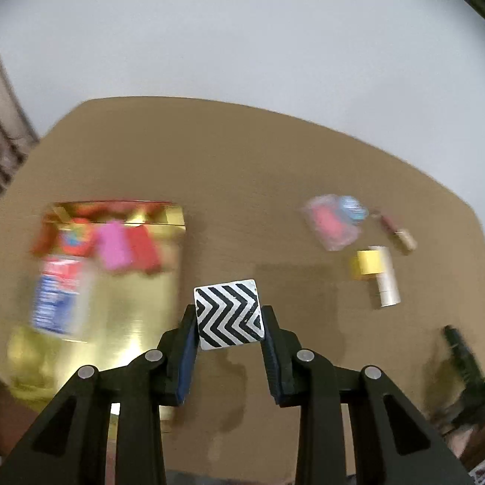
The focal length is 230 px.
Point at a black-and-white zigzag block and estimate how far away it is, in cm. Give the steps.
Pixel: (229, 320)
Edge pixels: (196, 319), (260, 309)
Size in pixels = √((260 − 196)² + (319 − 309)²) = 65 px
True size ≈ 3.0 cm
Distance from the camera = focal length × true size ÷ size in pixels = 230 × 3.0 ÷ 65 = 10.6 cm
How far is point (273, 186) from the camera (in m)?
0.32
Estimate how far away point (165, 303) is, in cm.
23.1
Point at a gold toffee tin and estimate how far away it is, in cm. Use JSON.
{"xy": [112, 299], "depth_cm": 22.4}
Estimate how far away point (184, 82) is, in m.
0.35
